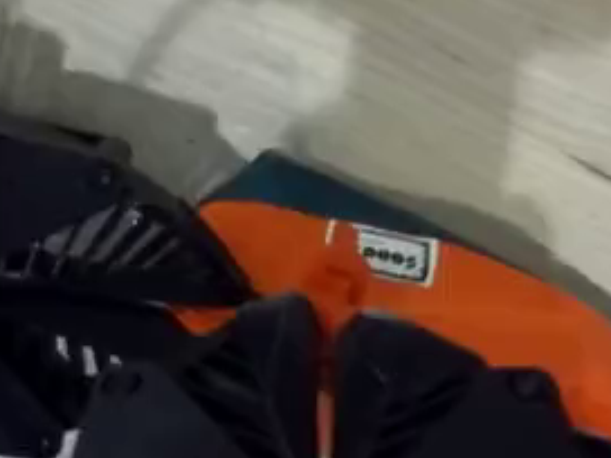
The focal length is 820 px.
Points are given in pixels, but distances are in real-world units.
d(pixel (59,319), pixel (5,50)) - 12.7 centimeters
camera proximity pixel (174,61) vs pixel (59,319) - pixel (59,319)
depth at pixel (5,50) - 30.0 centimeters
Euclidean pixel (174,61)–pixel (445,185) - 10.9 centimeters
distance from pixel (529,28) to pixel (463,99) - 3.3 centimeters
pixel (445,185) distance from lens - 30.5 centimeters
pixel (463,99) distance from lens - 29.8 centimeters
